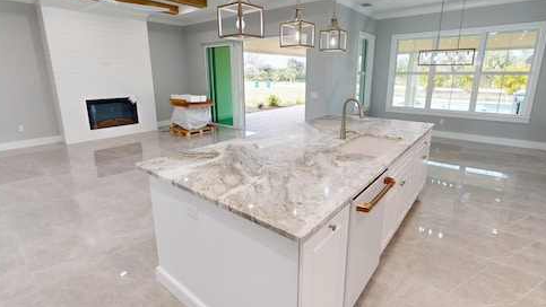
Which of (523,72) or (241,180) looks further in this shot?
(523,72)

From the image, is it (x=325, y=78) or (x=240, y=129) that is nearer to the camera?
(x=325, y=78)

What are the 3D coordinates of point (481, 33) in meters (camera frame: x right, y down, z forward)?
(4.08, -2.37, 5.13)

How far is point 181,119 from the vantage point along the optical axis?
20.3ft

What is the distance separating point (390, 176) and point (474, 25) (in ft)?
17.1

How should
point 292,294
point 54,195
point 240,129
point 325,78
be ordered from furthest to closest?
1. point 240,129
2. point 325,78
3. point 54,195
4. point 292,294

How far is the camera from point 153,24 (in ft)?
21.8

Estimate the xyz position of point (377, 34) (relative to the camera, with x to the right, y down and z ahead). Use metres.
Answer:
(2.46, -2.83, 6.24)

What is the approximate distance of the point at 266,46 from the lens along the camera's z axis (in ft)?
30.6

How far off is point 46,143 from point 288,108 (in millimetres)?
7733

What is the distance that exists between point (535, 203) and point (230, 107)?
19.2ft

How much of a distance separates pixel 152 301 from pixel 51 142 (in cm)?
535

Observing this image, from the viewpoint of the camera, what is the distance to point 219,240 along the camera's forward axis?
1442 millimetres

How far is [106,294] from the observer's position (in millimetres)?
1935

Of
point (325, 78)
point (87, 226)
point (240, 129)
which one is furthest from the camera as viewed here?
point (240, 129)

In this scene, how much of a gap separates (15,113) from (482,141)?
9.06 metres

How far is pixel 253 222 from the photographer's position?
1217 millimetres

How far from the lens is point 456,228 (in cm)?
261

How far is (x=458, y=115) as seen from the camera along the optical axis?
572 cm

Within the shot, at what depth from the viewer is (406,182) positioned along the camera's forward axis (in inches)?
93.9

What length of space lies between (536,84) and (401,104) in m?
2.35

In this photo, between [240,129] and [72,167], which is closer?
[72,167]

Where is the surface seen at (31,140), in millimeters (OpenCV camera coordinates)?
(-4633, -270, 5359)
